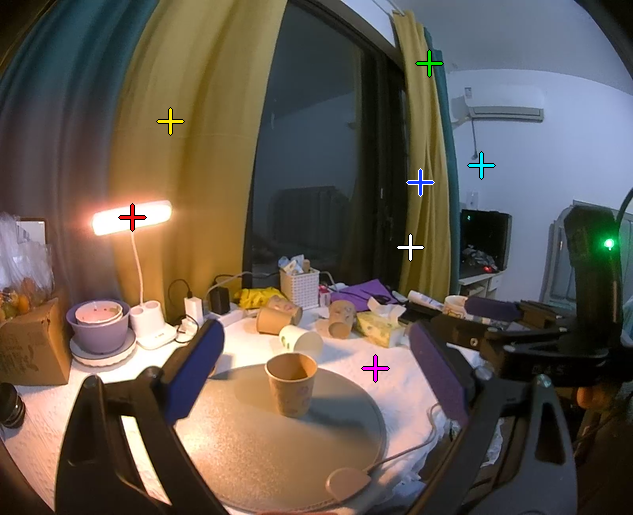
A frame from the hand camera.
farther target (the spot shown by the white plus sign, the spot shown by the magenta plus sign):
The spot shown by the white plus sign
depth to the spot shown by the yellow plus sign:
39.3 centimetres
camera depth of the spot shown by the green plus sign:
107.7 centimetres
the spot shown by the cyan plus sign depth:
164.1 centimetres
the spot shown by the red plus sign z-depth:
33.0 centimetres
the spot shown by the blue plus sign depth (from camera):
118.6 centimetres
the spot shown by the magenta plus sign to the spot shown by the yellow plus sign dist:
68.5 centimetres
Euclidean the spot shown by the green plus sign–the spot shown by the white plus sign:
125.8 centimetres
